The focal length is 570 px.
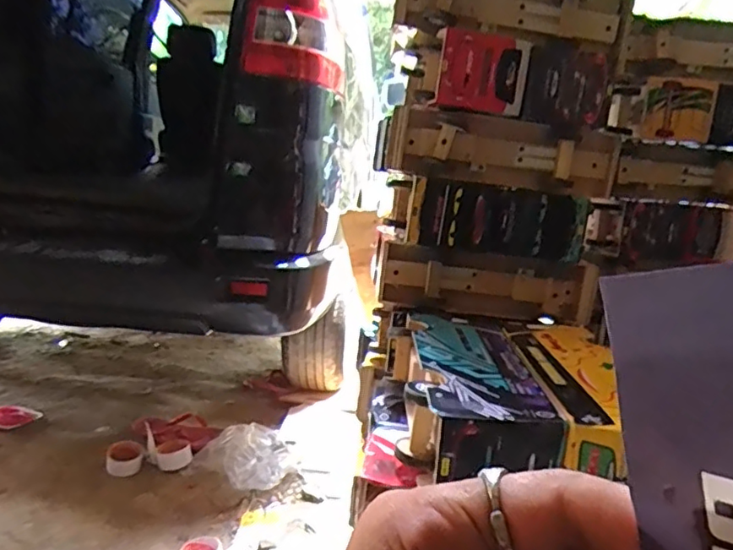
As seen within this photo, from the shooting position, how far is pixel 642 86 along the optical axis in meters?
0.983

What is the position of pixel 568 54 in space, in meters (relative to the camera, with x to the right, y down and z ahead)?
(0.289, -0.315, 0.812)

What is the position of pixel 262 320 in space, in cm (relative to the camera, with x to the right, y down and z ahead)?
(-24.7, 10.8, 135.7)

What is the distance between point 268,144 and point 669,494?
4.881ft

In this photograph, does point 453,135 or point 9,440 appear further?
point 9,440

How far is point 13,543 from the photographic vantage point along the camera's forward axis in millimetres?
1121

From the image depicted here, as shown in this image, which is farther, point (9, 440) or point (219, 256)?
point (9, 440)

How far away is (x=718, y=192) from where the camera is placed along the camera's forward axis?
40.55 inches

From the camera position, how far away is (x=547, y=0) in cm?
86.0

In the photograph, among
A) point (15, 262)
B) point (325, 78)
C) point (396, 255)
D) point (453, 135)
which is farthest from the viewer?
point (325, 78)

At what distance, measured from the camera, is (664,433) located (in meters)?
0.125

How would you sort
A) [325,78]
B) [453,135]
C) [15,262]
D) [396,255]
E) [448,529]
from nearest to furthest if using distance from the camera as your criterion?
[448,529] → [453,135] → [396,255] → [15,262] → [325,78]

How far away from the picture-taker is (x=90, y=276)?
48.96 inches

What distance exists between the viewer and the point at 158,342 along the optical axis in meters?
2.279

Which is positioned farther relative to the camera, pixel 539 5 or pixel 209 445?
pixel 209 445

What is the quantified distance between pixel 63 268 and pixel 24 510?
50.8cm

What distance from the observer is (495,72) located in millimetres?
810

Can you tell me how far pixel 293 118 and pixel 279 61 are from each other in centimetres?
19.1

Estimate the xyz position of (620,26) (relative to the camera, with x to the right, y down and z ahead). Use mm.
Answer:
(390, -382, 871)

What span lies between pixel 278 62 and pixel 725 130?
90.7 cm

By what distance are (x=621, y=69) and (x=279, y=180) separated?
3.142 ft

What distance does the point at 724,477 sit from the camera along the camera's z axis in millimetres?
117

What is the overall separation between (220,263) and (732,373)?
1.211 m
